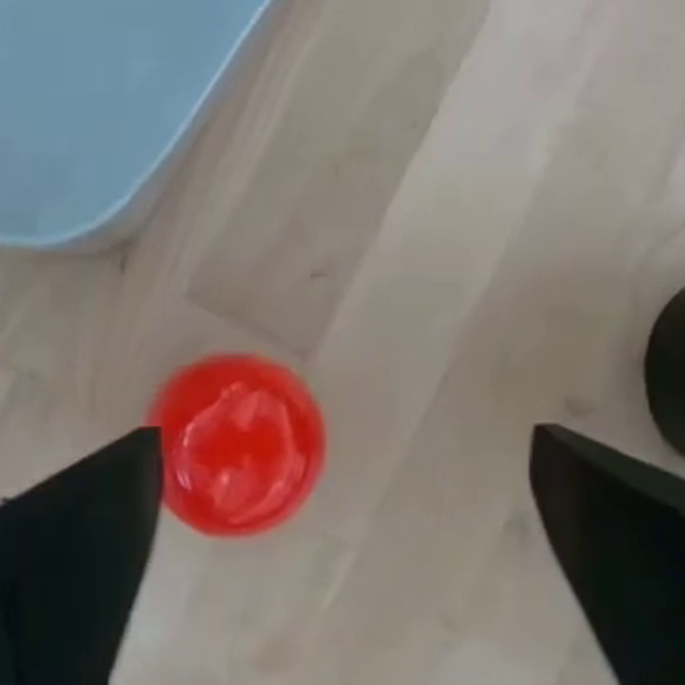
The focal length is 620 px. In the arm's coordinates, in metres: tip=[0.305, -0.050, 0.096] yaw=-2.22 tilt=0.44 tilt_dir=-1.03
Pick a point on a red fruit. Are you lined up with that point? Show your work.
Red fruit: at (236, 444)
Spot straight below the gripper: (283, 421)
Offset right in the picture ≈ -0.013 m
Offset up in the picture ≈ -0.006 m
Picture right, in the arm's axes = (cos(yaw), sin(yaw)) = (cos(-2.22), sin(-2.22)) = (-0.605, -0.797)
Picture up, in the arm's axes = (-sin(yaw), cos(yaw)) = (0.797, -0.605)
Move = offset right × picture right + offset up × picture up = -0.013 × (-0.605, -0.797) + (-0.006) × (0.797, -0.605) = (0.003, 0.014) m
New position = tip + move = (0.305, -0.050) + (0.003, 0.014) = (0.308, -0.036) m
Length of the move = √(0.003² + 0.014²) = 0.014 m
Lined up (within 0.02 m)? 0.014 < 0.02, so yes
